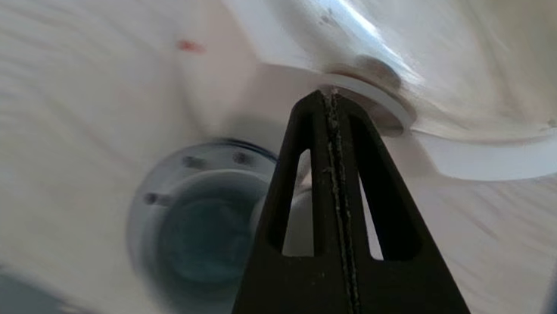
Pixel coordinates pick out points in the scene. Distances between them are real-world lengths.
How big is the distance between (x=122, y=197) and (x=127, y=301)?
0.247ft

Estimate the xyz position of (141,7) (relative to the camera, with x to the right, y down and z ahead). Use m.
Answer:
(-0.110, -0.119, 0.385)

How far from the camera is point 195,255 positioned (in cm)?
33.0

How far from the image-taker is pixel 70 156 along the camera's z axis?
1.190 feet

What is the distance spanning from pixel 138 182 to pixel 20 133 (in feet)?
0.302

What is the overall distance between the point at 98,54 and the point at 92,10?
3.6cm

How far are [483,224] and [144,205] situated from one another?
11.27 inches

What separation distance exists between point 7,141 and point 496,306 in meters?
0.412

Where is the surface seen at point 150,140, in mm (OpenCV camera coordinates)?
(-99, -13, 376)

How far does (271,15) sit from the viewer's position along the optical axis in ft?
0.457

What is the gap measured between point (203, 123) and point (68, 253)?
0.137 metres

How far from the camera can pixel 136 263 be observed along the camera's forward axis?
0.364 metres

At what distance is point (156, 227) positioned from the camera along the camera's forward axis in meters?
0.323

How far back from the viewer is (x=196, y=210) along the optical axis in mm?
327

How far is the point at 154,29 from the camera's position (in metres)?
0.385

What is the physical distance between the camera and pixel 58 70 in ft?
1.203

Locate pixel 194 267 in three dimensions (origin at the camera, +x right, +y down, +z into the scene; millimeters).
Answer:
(-57, 73, 330)

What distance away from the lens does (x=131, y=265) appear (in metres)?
0.364
